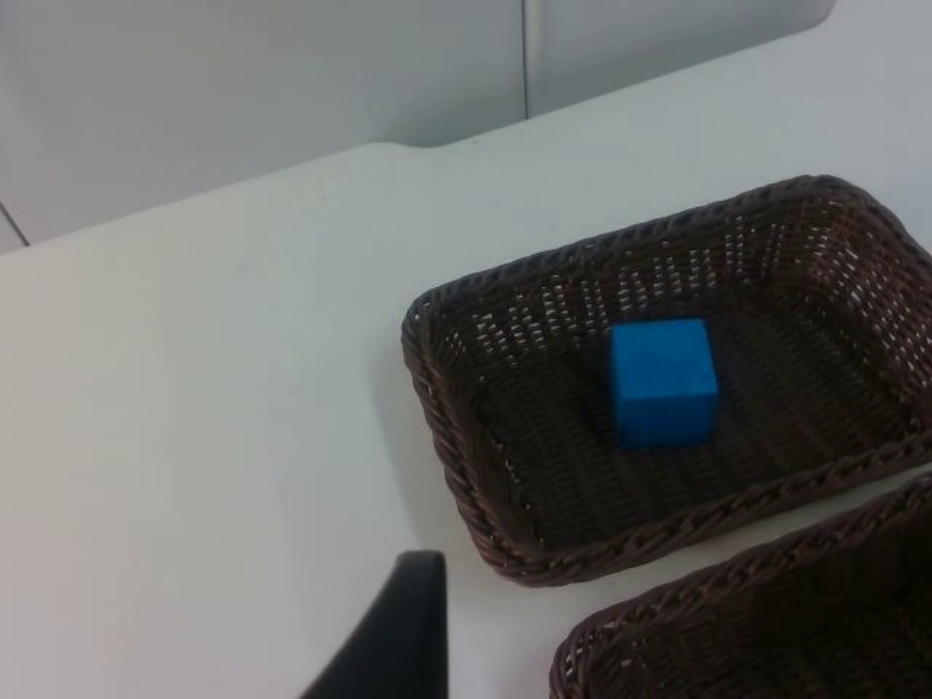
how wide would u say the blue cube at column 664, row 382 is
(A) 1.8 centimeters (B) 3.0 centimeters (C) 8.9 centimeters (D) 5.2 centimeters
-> D
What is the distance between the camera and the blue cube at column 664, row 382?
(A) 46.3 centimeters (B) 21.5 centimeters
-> A
